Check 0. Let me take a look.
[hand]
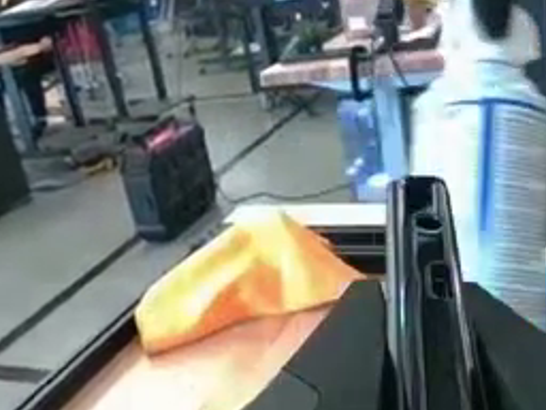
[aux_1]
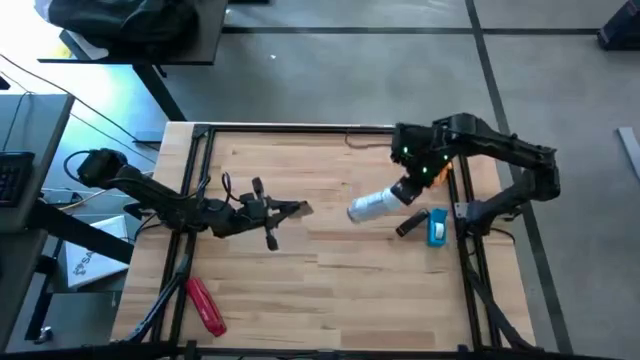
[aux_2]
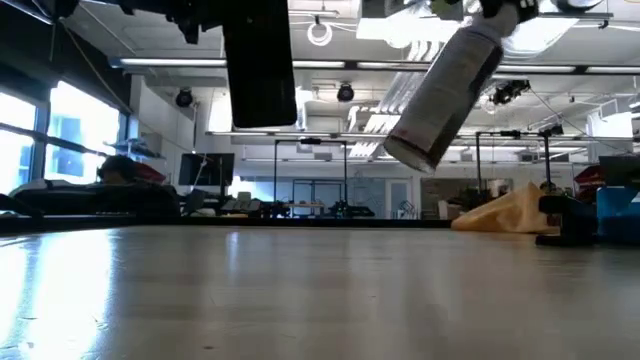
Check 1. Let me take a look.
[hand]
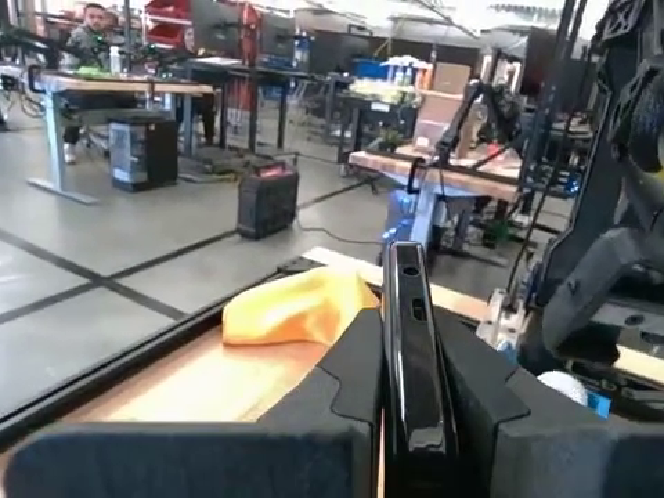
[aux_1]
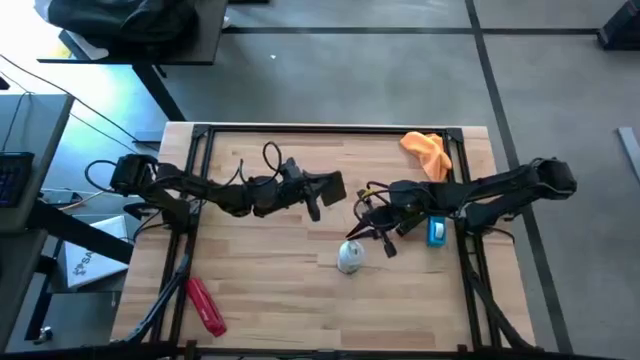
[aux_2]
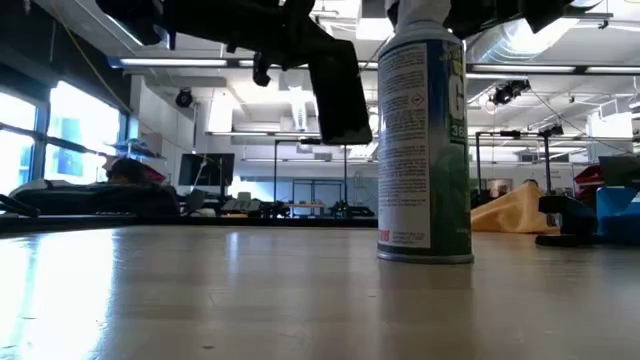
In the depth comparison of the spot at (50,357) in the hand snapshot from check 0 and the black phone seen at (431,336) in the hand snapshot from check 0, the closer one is the black phone seen at (431,336) in the hand snapshot from check 0.
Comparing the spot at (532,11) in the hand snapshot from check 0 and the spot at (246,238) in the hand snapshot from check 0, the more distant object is the spot at (246,238) in the hand snapshot from check 0.
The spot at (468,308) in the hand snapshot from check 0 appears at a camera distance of 9 cm.
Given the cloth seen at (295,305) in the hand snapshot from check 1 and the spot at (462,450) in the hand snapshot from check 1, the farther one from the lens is the cloth seen at (295,305) in the hand snapshot from check 1.
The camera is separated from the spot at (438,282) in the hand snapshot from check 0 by 9 cm.
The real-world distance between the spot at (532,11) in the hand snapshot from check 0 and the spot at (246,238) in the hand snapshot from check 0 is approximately 39 cm.
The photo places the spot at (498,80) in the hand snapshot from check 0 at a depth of 34 cm.
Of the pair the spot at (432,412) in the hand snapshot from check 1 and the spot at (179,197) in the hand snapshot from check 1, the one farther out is the spot at (179,197) in the hand snapshot from check 1.
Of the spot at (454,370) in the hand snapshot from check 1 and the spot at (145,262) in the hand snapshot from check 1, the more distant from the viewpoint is the spot at (145,262) in the hand snapshot from check 1.
